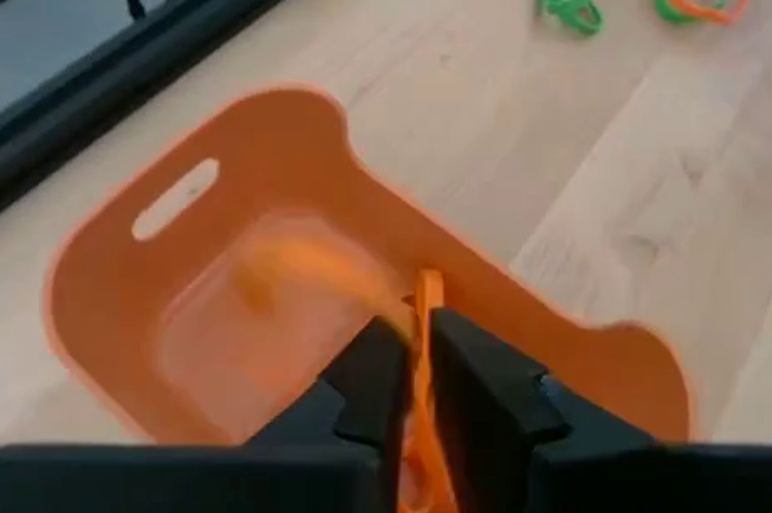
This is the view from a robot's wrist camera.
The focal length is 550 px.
- Looking at this wrist-camera photo, should the end effector go up or down to be pointed right at the orange basket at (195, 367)?
- down
- Where does the orange basket sit laterally compared with the fingertips? Roughly is fine. Spell it out.
- left by sixty-six millimetres
- How far ahead of your fingertips is the orange basket, counting only the way the gripper faces? Roughly is fine. Spell it out.
- fifty-six millimetres
